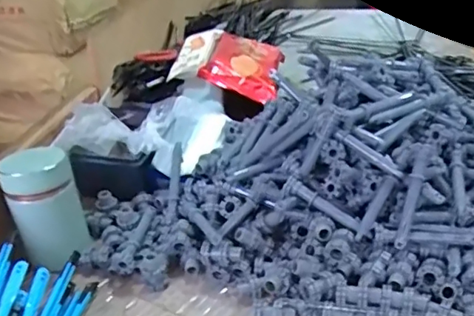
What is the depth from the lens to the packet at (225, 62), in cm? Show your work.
Edges: (171, 66), (277, 93)
Real span across the line of sight ≈ 16.4 cm
Span in pixels = √((277 − 171)² + (93 − 66)²) = 109 px
Focal length ≈ 540 px
Distance from the camera = focal length × real span / span in pixels = 540 × 16.4 / 109 = 81.2 cm
